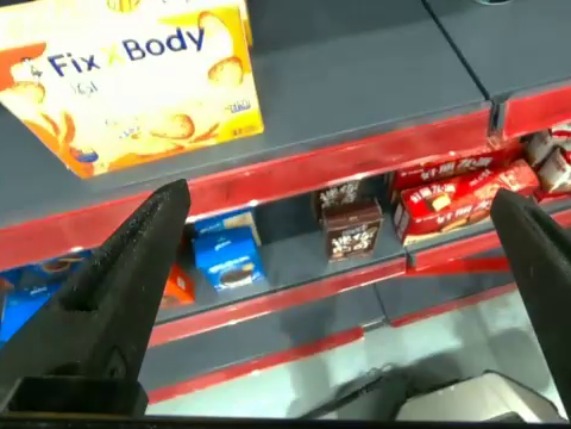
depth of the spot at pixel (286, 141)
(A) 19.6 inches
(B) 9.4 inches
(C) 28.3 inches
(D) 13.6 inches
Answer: (D) 13.6 inches
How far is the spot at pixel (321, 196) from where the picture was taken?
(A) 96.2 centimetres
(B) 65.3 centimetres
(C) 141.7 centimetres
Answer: (B) 65.3 centimetres
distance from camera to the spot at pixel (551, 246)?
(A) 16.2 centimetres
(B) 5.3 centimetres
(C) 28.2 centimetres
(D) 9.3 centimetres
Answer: (D) 9.3 centimetres
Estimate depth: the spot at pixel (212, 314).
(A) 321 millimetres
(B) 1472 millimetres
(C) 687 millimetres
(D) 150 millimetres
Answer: (C) 687 millimetres
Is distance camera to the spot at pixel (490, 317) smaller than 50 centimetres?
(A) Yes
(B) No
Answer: (B) No
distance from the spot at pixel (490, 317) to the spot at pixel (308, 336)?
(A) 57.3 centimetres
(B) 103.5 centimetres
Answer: (A) 57.3 centimetres
